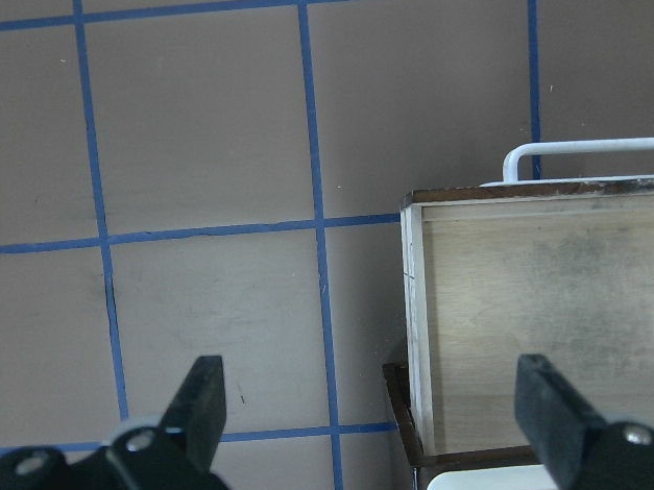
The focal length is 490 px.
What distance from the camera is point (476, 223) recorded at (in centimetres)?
41.6

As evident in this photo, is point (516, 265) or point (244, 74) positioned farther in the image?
point (244, 74)

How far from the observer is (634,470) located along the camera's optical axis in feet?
0.279

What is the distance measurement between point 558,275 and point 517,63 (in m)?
0.241

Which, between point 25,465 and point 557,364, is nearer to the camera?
point 25,465

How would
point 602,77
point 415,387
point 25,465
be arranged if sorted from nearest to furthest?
point 25,465, point 415,387, point 602,77

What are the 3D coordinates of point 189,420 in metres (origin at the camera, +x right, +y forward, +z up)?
(-0.032, 0.112, -0.040)

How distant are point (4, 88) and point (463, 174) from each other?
0.505 metres

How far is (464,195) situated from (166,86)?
35.0 centimetres

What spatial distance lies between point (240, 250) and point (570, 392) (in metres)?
0.450

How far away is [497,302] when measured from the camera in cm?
41.5

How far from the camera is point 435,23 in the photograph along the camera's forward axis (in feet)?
1.679

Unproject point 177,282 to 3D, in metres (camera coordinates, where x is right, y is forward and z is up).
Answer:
(-0.165, 0.543, -0.041)

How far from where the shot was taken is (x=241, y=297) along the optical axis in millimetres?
543

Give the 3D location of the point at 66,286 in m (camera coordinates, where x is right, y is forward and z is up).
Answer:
(-0.290, 0.546, -0.046)

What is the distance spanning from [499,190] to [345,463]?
37.0 cm

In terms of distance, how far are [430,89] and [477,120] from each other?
0.198 feet

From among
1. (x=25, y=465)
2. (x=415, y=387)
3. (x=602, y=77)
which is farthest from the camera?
(x=602, y=77)

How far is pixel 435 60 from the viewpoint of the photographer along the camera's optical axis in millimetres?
515

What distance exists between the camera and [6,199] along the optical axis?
1.768 ft

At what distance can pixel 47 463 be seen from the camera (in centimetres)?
9.3

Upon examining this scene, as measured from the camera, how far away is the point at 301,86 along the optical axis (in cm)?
52.1

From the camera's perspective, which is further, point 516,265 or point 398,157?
point 398,157
